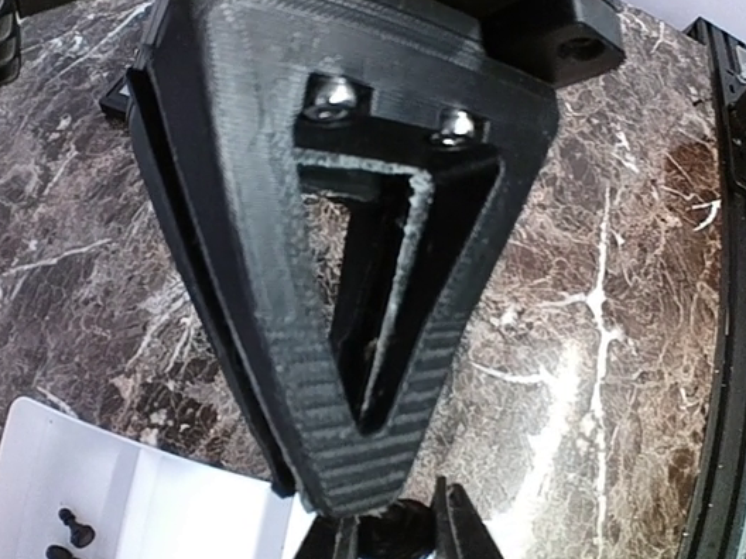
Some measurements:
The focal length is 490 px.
Quick one: fingertip distance to the small black pawn at x=81, y=532, in millimetres?
219
